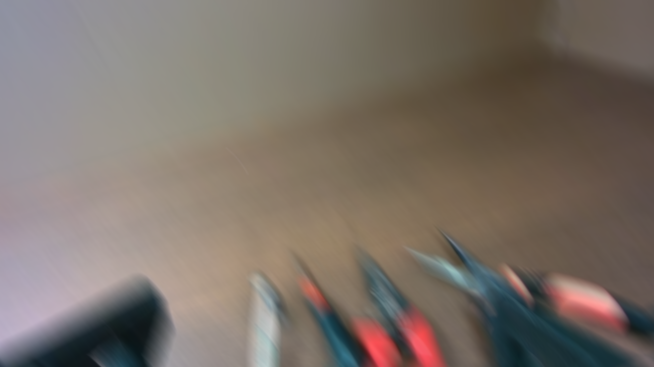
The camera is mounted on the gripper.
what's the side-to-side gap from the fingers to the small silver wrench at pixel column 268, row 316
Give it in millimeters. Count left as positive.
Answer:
+45
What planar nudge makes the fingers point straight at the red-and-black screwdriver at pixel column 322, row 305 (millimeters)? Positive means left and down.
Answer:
+2, +134
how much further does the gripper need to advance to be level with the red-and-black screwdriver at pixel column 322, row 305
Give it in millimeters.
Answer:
133
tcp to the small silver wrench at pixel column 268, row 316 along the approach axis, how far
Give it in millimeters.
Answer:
124
